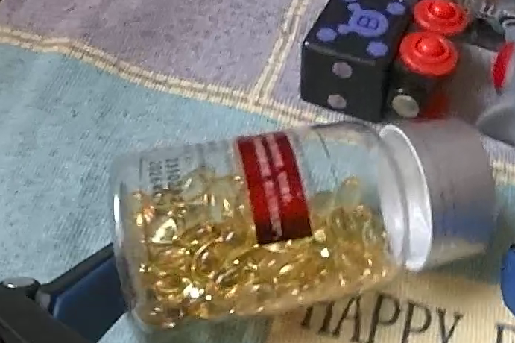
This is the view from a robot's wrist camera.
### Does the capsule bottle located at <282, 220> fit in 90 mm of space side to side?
yes

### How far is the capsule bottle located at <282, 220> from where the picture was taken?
121 mm

